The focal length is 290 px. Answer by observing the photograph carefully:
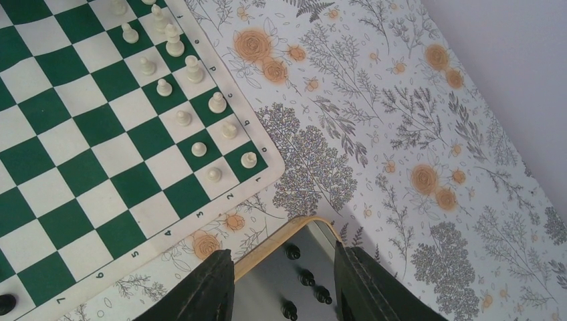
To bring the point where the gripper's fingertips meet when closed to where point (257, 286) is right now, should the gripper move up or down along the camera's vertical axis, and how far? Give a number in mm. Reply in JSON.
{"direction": "down", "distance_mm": 99}

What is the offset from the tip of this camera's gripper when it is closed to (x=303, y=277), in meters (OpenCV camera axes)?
(0.019, 0.091, 0.219)

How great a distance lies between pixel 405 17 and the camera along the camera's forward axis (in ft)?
1.338

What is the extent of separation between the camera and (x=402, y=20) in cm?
40.6

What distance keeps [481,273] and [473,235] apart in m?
0.050

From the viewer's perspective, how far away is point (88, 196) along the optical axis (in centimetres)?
28.8

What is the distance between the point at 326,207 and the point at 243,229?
10.0 centimetres

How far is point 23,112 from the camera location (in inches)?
11.28

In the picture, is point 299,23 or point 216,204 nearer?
point 216,204

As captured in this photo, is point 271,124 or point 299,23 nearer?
point 271,124

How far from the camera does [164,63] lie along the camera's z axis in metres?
0.324

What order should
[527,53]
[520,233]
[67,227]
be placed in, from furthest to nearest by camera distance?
[520,233], [527,53], [67,227]

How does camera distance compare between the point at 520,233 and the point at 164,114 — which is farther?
the point at 520,233

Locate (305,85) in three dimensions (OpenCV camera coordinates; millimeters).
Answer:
(25, -96, 359)

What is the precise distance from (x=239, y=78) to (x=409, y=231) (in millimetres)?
284

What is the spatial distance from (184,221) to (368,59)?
12.12 inches

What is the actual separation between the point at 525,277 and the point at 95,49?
24.04 inches

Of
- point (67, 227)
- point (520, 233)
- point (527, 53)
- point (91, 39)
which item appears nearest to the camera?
point (67, 227)

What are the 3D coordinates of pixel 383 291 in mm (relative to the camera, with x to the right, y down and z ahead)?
(22, 29, 64)

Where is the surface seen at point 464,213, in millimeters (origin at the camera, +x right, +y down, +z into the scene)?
(241, 68, 383)

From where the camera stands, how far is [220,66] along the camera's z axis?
1.107ft

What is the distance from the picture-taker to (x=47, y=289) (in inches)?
10.63

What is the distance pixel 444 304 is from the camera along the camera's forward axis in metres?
0.358

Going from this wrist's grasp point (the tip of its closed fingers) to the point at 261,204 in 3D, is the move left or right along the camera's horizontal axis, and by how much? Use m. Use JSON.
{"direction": "left", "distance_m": 0.028}

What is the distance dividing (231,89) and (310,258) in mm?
215

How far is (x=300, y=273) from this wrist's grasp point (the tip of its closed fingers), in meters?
0.242

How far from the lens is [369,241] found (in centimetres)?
34.8
